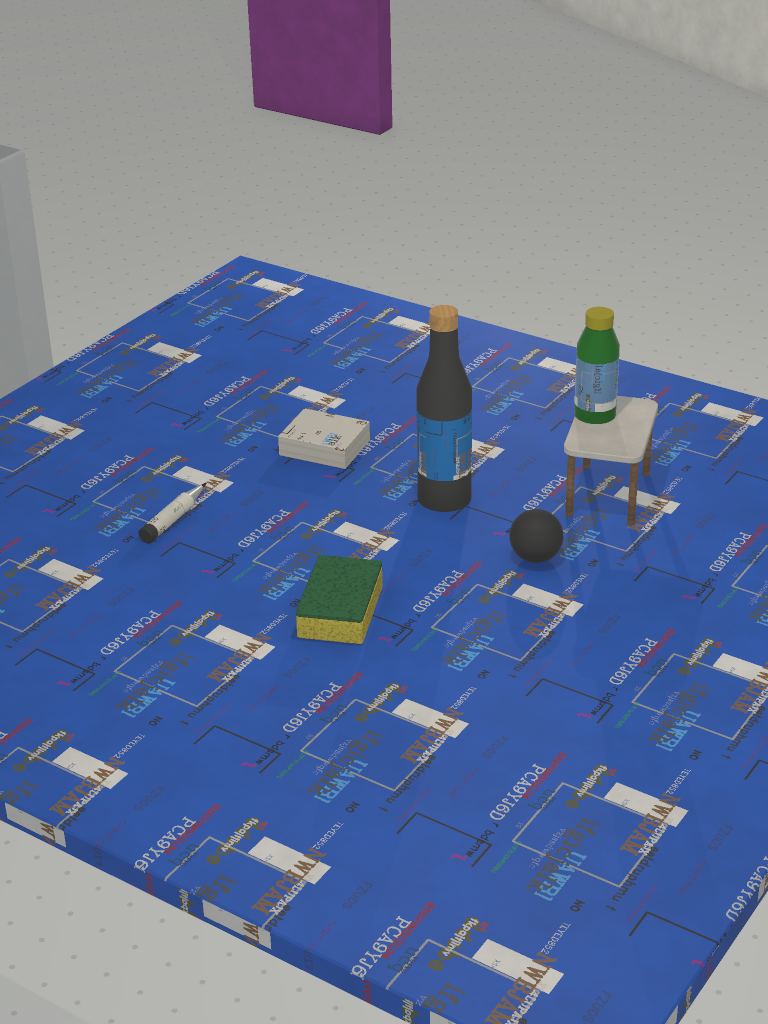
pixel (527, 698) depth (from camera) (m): 1.7
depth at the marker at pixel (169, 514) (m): 2.0
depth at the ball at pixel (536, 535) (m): 1.9
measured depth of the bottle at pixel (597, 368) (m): 1.9
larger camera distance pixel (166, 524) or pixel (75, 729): pixel (166, 524)
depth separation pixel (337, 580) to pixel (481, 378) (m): 0.4
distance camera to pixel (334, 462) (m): 2.1
